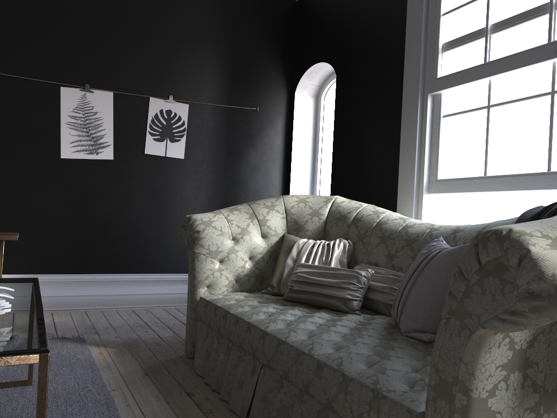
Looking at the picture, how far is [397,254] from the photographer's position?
9.26 ft

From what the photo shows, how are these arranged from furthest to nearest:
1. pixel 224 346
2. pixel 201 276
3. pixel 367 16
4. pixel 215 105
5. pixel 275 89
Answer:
1. pixel 275 89
2. pixel 215 105
3. pixel 367 16
4. pixel 201 276
5. pixel 224 346

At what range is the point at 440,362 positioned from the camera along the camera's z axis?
1248 millimetres

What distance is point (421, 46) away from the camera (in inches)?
139

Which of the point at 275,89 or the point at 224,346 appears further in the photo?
the point at 275,89

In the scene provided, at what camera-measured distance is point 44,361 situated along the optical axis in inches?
49.0

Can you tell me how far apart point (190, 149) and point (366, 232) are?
256 centimetres

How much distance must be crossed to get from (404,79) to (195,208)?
2.49 m

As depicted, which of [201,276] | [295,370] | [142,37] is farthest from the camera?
[142,37]

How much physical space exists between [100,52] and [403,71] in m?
2.85

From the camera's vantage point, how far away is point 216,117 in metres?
5.16

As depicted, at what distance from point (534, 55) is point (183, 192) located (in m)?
3.40

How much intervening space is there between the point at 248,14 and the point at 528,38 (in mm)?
3290

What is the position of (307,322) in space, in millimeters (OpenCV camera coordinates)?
(136, 493, 2290)

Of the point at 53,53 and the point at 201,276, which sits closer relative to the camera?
the point at 201,276

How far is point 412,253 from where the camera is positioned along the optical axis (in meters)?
2.74

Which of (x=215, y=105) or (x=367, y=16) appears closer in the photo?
(x=367, y=16)

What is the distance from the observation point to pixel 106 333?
3.70m

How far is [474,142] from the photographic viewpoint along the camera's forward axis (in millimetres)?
3209

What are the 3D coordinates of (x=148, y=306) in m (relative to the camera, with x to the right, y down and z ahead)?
(-1.30, 0.87, 4.83)

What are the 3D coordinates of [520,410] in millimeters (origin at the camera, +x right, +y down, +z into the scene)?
(619, 490, 1234)

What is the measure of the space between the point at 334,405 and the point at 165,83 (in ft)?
13.3

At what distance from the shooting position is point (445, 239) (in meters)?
2.60
